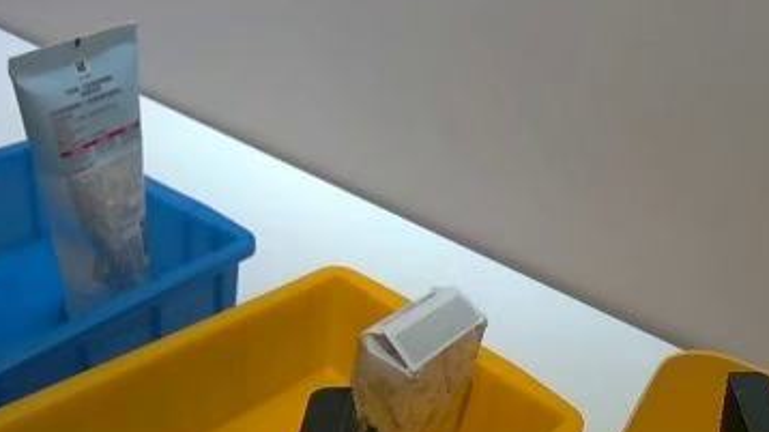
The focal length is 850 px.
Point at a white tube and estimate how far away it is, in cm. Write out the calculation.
Location: (89, 164)
Edges: (40, 184), (142, 159)
Apparent size = √((142 − 40)² + (184 − 159)²) = 105 px
Physical size ≈ 5.2 cm
Depth = focal length × physical size / apparent size = 850 × 5.2 / 105 = 42.1 cm
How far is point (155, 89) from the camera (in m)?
0.776
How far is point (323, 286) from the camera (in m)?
0.485
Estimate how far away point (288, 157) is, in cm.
73.5
